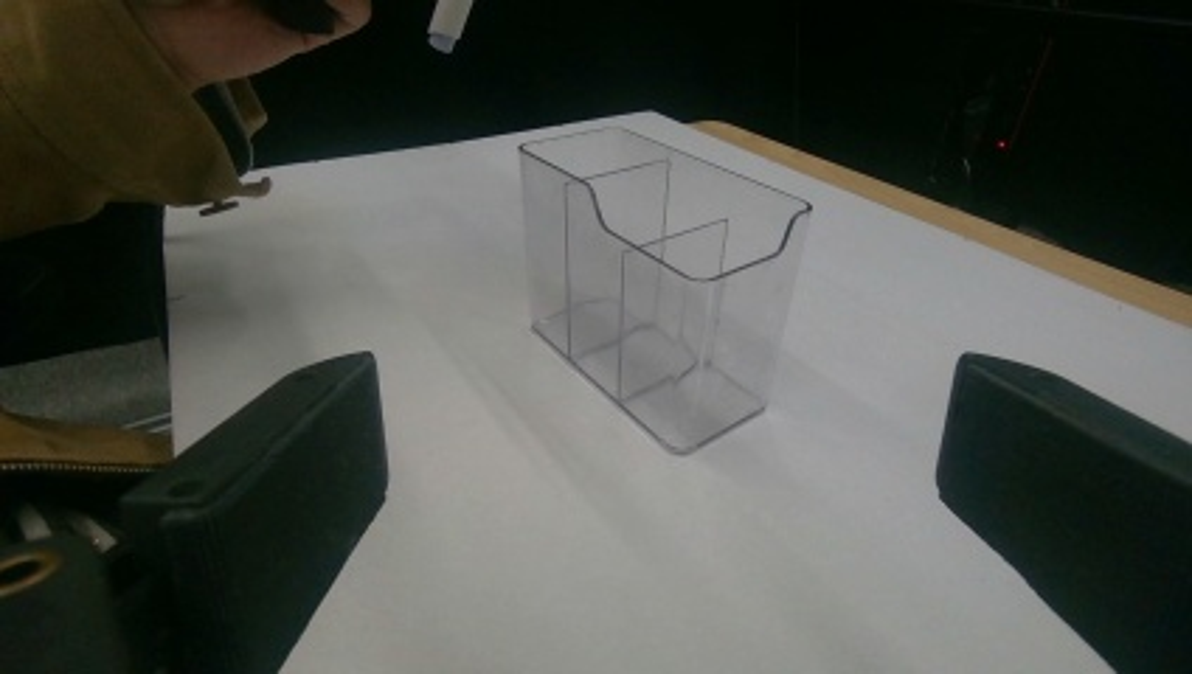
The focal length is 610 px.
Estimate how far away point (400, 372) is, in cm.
30.7
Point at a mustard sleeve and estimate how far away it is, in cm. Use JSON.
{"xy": [99, 96], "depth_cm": 28.2}
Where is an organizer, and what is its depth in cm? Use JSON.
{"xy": [662, 287], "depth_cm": 22.8}
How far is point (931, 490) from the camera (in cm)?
25.0
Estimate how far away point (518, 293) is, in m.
0.377
